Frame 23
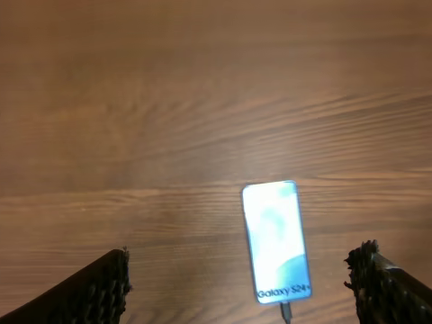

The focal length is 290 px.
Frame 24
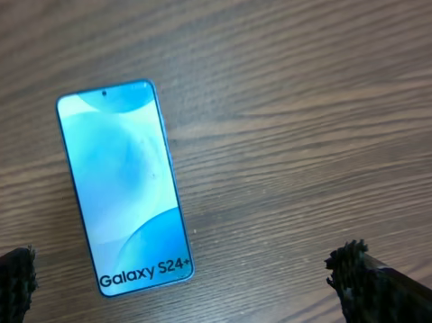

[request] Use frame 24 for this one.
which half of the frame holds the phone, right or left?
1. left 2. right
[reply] 1. left
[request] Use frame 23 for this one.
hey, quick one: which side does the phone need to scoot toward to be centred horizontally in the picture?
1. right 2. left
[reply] 2. left
